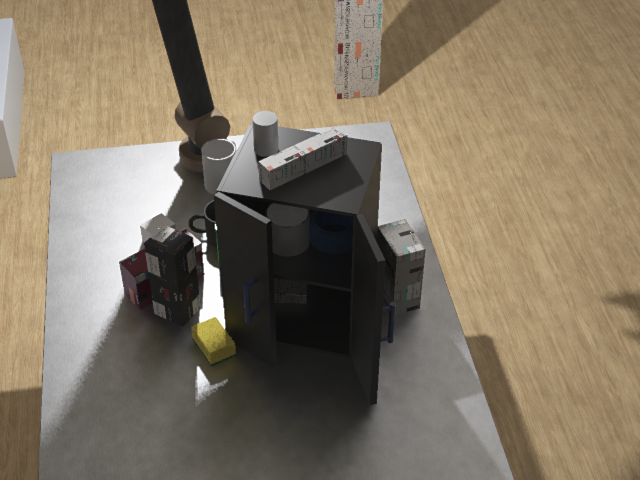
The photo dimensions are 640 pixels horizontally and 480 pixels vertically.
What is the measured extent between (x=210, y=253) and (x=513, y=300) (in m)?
1.098

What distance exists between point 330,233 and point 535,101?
6.519 feet

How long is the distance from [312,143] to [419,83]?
2.028 m

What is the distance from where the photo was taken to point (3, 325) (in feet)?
9.926

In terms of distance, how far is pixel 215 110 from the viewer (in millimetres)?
2514

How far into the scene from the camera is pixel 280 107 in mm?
3800

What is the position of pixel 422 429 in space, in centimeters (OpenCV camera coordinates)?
(19.4, 35.8, 201.8)

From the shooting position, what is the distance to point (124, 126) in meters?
3.716

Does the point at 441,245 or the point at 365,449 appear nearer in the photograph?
the point at 365,449

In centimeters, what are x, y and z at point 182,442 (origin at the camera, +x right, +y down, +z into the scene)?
(-25.7, 37.8, 199.4)

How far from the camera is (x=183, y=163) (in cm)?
258.5

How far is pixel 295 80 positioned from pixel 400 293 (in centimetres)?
188.4

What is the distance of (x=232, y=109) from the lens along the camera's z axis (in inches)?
149.24

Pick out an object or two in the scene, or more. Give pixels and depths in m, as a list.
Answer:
- box [302,158]: 1.937 m

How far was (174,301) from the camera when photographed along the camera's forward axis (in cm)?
216.8

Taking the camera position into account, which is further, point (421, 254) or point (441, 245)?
point (441, 245)

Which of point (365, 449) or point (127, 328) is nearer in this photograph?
point (365, 449)

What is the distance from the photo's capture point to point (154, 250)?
209.5 cm
